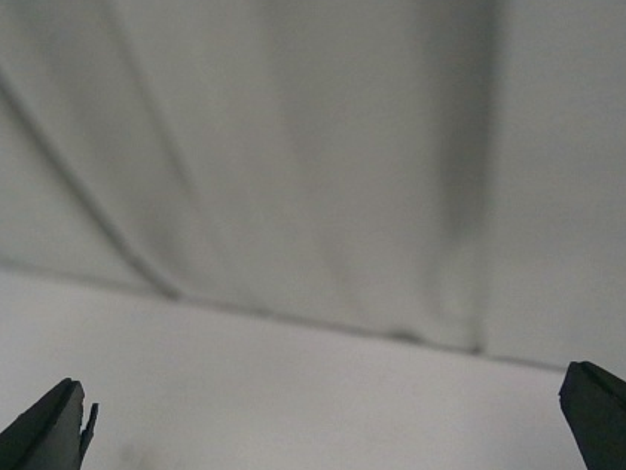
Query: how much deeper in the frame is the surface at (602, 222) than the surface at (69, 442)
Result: approximately 162 millimeters
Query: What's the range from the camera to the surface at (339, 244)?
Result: approximately 310 millimeters
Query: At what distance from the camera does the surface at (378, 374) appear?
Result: approximately 408 millimeters
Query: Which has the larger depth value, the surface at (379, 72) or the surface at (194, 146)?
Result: the surface at (194, 146)
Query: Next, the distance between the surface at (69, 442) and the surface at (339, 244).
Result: approximately 230 millimeters
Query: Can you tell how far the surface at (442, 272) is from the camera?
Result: approximately 311 millimeters
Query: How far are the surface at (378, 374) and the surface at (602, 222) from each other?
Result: approximately 200 millimeters
